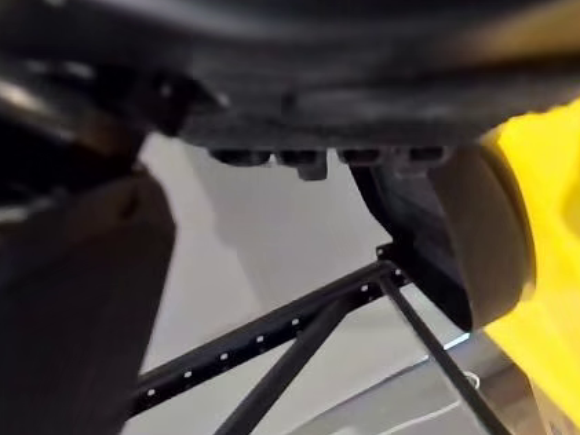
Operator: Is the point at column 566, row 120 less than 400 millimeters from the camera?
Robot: Yes
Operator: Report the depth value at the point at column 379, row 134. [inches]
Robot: I'd say 2.9 inches.
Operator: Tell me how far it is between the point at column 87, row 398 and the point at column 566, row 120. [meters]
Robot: Looks like 0.193 meters.
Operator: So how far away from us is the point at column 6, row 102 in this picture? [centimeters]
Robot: It's 5.5 centimeters away.
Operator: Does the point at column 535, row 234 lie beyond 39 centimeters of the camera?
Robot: No
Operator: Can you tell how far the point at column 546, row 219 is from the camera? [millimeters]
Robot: 220 millimeters or so.
